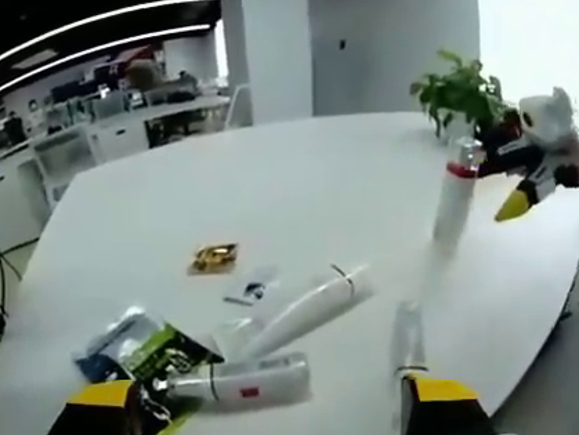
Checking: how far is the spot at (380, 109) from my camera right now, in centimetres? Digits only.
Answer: 301.3
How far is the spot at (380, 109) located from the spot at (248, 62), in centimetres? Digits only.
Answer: 149.8
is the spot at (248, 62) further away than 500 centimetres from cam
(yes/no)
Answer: No
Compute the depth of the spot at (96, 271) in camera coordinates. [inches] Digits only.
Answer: 15.3
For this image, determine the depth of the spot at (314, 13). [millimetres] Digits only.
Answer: 3207
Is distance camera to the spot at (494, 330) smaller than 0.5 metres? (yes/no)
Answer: Yes
